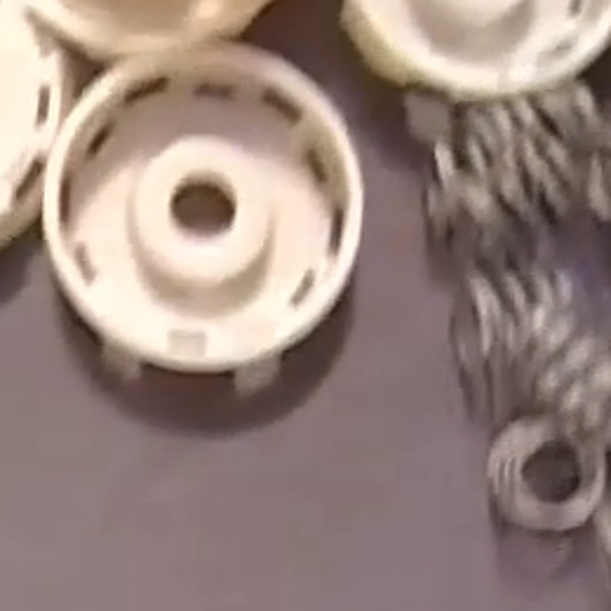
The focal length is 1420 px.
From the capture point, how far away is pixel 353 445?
1.073 ft

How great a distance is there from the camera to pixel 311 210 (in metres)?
0.33

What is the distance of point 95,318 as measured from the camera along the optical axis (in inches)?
12.65

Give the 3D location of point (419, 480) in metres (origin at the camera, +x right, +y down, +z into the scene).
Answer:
(0.026, 0.040, 0.328)

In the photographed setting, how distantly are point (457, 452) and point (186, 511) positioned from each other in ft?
0.21

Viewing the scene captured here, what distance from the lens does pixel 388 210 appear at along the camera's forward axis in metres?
0.33

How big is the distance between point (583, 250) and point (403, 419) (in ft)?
0.20

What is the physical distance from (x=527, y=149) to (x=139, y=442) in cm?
10.9

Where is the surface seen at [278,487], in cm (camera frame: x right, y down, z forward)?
(-0.6, 4.2, 32.6)

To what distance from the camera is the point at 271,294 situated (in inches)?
12.89

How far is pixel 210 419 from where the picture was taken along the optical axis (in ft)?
1.07

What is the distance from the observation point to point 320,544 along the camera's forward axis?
326 mm

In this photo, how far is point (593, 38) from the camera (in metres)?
0.33

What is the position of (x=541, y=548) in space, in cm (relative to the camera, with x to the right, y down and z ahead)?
(5.5, 5.7, 33.2)

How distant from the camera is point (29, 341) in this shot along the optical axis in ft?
1.05

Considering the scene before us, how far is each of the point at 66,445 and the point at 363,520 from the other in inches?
2.76

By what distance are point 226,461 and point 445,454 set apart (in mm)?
51
